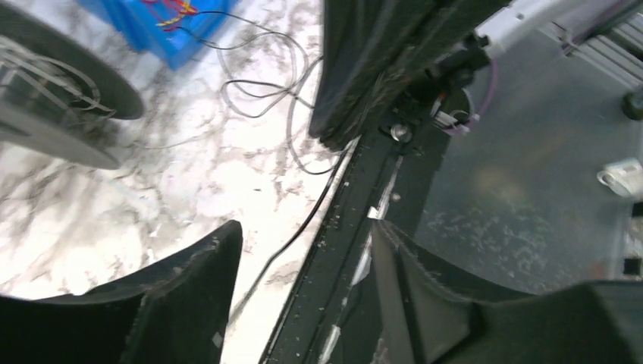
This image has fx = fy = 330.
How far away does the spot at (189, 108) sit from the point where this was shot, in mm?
About 423 mm.
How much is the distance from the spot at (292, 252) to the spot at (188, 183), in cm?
About 15.6 cm.
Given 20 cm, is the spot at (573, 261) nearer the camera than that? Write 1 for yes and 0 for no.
0
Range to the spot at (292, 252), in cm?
About 42.1 cm.
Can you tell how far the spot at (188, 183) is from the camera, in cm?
About 40.4 cm.
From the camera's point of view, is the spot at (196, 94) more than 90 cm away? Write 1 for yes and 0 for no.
0
